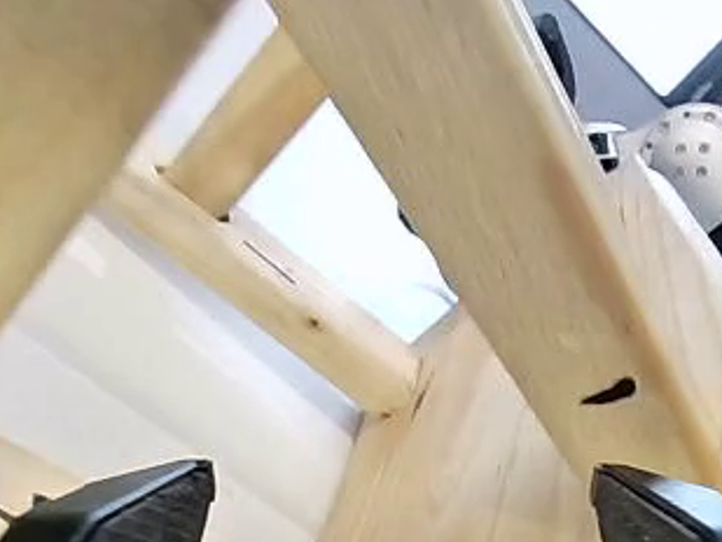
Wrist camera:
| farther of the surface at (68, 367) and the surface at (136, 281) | the surface at (136, 281) |
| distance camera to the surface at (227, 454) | 9.7 inches |
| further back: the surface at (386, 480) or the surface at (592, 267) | the surface at (386, 480) |
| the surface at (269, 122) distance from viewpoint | 12.2 inches |
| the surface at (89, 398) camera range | 8.8 inches |
